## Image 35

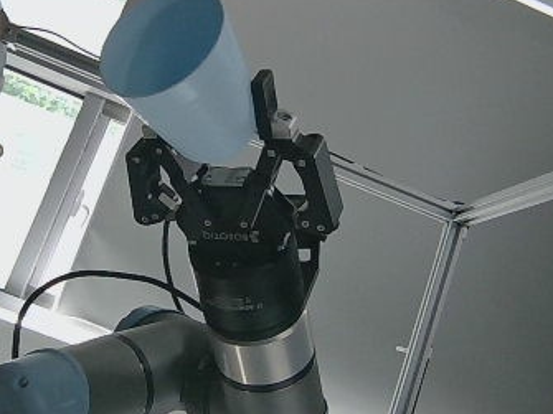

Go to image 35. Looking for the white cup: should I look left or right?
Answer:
Left.
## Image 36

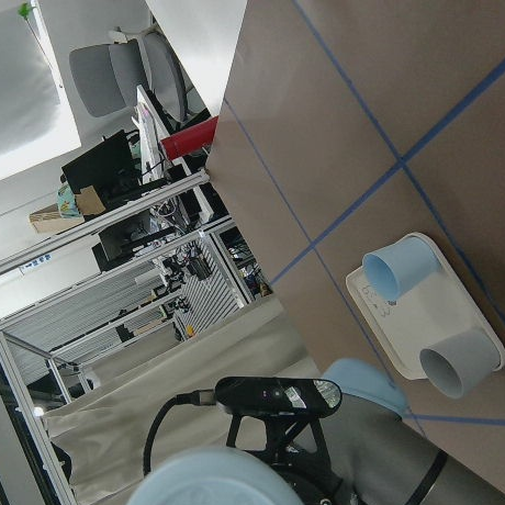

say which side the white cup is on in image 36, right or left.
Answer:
Right.
